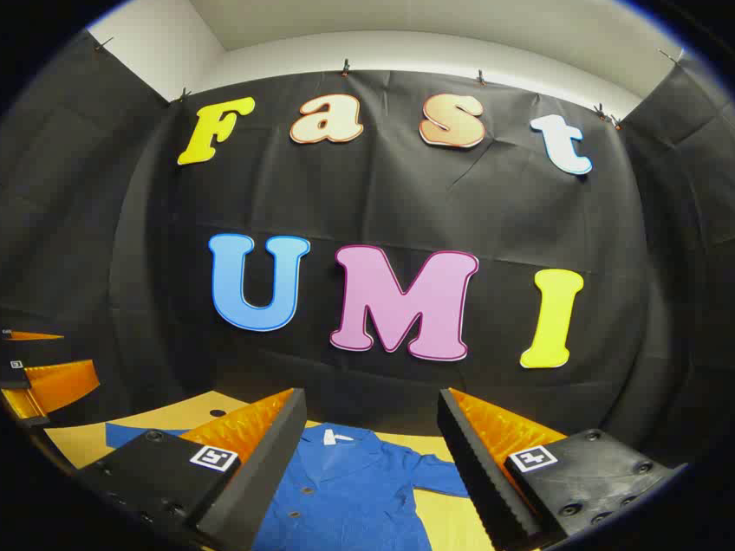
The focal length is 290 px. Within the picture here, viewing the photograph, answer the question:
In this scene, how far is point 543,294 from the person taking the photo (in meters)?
0.616

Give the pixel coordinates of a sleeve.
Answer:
(119, 435)

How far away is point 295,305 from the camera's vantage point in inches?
29.78

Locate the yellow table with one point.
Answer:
(449,530)

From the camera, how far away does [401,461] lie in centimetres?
54.6

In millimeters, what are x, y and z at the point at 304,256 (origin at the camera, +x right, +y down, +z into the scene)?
(-175, -61, 757)

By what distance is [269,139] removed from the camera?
807mm

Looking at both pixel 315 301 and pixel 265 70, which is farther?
pixel 265 70

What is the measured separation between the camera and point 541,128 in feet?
2.198

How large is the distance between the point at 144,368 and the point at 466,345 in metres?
1.086

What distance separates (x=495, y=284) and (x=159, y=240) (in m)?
1.170

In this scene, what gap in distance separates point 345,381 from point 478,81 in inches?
49.09

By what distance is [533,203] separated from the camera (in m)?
0.647

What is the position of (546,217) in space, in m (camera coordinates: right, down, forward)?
(0.497, -0.177, 0.635)

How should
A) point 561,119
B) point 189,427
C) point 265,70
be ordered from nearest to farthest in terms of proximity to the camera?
point 189,427 < point 561,119 < point 265,70

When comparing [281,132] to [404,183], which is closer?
[404,183]

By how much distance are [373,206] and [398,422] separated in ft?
2.325

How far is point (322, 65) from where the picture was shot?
0.852 metres

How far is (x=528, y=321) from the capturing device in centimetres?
62.7
